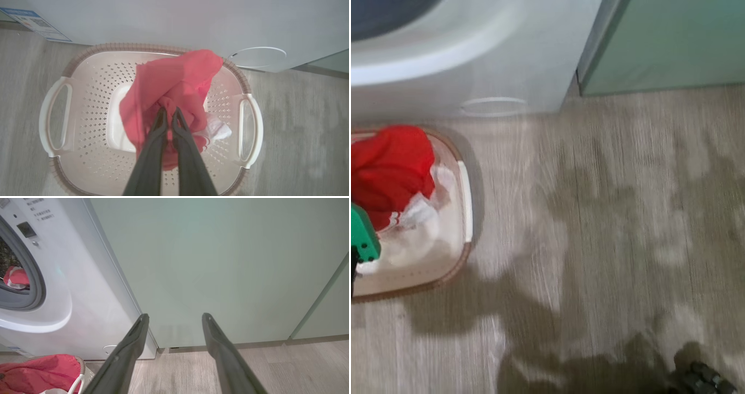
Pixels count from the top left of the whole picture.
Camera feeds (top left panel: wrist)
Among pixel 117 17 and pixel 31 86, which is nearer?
pixel 117 17

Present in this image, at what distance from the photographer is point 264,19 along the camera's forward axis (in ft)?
0.65

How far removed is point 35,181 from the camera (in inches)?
11.66

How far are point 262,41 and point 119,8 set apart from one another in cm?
26.8

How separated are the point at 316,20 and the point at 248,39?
10.0cm

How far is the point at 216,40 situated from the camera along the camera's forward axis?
271 millimetres

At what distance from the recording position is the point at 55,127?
0.27m

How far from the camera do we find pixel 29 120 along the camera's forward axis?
0.31m

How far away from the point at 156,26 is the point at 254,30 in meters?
0.17

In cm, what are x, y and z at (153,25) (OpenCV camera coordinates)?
(-3.9, -14.2, 24.0)

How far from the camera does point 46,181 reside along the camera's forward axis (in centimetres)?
30.0

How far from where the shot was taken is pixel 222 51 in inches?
12.50

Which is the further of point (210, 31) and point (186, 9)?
point (210, 31)

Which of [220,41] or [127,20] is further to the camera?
[220,41]

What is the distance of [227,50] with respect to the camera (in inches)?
12.24

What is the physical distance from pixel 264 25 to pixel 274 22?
0.01 metres

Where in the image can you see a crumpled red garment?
(174, 79)

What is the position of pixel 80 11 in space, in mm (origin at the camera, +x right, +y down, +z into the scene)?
(-160, -157, 217)

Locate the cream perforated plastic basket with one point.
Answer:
[89, 89]
